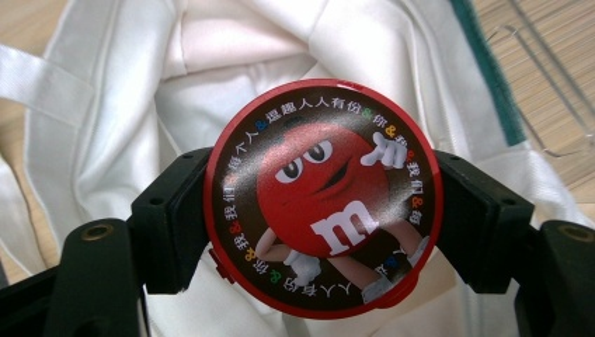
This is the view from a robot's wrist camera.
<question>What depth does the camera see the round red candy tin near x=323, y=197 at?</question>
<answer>0.08m</answer>
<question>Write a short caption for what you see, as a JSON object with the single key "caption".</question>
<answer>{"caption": "A gripper holds a round red M&M's candy container over a white fabric bag on a wood-grain surface."}</answer>
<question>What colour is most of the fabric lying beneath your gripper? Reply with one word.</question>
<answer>White</answer>
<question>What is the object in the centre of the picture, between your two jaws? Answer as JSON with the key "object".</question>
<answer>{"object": "round M&M's candy container"}</answer>
